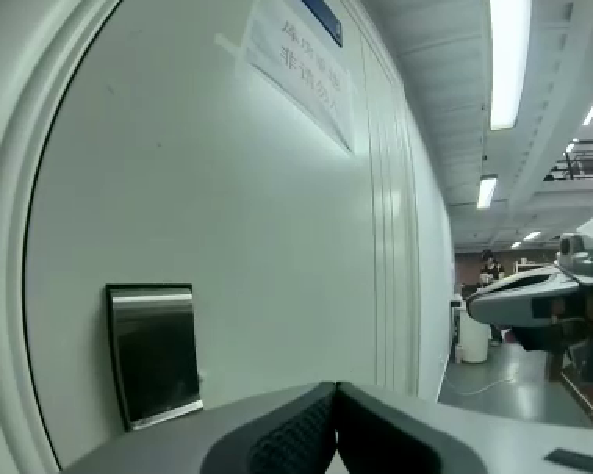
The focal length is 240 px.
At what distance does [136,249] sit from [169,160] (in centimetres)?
8.5

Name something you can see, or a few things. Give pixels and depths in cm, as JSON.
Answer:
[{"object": "lock plate", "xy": [155, 355], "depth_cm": 16.1}]

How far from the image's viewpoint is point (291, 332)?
303 mm

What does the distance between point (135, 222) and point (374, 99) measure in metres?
0.771

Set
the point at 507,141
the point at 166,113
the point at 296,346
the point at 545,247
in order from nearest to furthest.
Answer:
the point at 166,113
the point at 296,346
the point at 507,141
the point at 545,247

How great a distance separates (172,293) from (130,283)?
0.035m

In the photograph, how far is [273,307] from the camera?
0.284 metres

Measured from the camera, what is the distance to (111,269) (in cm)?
15.8

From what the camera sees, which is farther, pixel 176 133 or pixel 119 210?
pixel 176 133

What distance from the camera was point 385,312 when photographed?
1.937ft

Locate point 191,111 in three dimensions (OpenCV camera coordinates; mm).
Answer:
(-108, -128, 226)

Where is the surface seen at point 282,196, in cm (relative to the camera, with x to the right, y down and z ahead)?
(-1.9, -5.5, 32.1)

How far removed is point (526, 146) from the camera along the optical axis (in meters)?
1.734

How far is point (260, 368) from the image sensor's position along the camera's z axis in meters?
0.252

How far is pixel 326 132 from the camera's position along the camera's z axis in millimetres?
429

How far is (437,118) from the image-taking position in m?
1.824

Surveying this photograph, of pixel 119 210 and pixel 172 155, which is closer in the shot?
pixel 119 210

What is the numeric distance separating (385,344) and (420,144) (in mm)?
1353
